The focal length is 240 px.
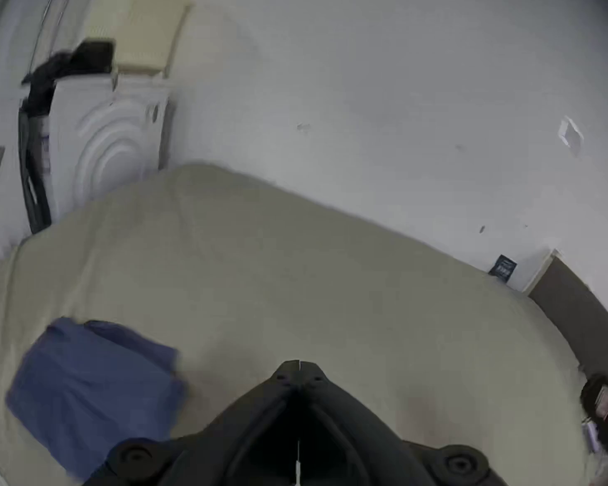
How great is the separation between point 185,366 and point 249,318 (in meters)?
0.12

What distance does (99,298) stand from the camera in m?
0.26

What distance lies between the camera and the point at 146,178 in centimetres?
66.4

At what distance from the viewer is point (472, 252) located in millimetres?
1018

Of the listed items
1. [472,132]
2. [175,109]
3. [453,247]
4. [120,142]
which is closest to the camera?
[120,142]

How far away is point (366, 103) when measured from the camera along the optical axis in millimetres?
814

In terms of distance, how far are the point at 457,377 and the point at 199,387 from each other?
0.44 meters

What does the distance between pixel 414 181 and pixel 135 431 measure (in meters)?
1.11

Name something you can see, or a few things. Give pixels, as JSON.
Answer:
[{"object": "shirt", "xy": [94, 390]}]

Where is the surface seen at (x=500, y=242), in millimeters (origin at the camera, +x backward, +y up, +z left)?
(-966, 29, -1043)

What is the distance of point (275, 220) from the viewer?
66.6cm

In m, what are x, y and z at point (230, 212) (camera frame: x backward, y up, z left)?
(-0.622, 0.084, 0.199)

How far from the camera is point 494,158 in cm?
80.2

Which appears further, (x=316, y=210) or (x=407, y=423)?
(x=316, y=210)

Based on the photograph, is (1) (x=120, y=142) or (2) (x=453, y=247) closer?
(1) (x=120, y=142)

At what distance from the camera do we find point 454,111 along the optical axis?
758 millimetres

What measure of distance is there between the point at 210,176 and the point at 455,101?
103.9cm

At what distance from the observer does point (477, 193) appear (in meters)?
0.89
